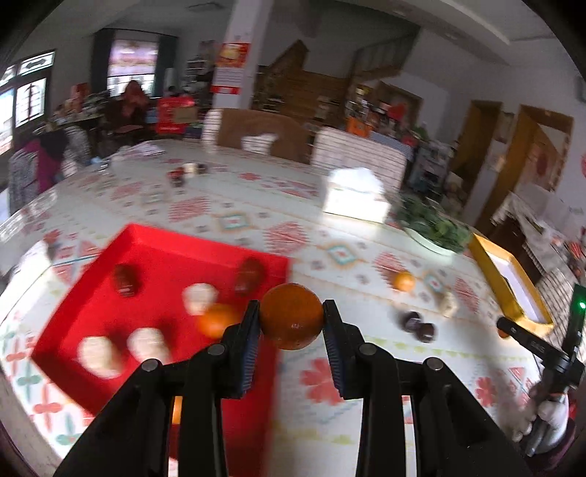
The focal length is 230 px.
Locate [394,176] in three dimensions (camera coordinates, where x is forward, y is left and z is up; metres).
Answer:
(0.911, -0.464, 0.322)

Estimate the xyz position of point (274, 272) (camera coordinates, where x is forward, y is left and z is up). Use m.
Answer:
(0.281, 0.022, -0.031)

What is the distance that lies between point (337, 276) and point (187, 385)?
0.278m

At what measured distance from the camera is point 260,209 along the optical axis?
1.382ft

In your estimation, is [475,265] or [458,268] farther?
[475,265]

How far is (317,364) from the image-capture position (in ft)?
0.671

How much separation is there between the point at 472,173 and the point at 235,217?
3.716 meters

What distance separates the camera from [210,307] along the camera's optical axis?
19.5cm

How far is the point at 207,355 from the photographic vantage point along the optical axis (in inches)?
2.85

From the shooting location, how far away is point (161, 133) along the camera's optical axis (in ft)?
7.122

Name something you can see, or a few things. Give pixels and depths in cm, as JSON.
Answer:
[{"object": "red tray", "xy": [154, 253], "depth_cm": 26.8}]

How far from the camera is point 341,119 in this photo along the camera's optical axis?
2482 millimetres

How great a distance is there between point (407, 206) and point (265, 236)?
376 millimetres

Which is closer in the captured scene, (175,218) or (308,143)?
(175,218)

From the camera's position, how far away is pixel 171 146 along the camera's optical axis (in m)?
0.677

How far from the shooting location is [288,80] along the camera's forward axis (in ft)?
10.778

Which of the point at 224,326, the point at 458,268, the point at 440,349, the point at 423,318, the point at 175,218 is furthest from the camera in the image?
the point at 458,268

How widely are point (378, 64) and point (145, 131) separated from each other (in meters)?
4.440
